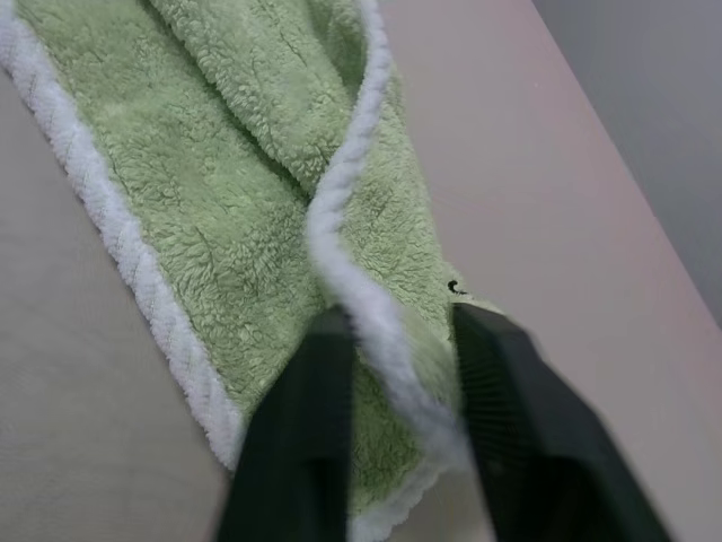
Operator: Quick one: point (219,291) or point (480,337), which is farther out from the camera?
Robot: point (219,291)
Operator: Next, the distance between point (219,291) and point (375,227). [cm]
Robot: 4.4 centimeters
Operator: Estimate the true distance between point (90,147) and point (293,199). [cm]
Robot: 5.1 centimeters
Operator: Guess how far point (293,199) is from the lens. [cm]
Robot: 12.4 centimeters
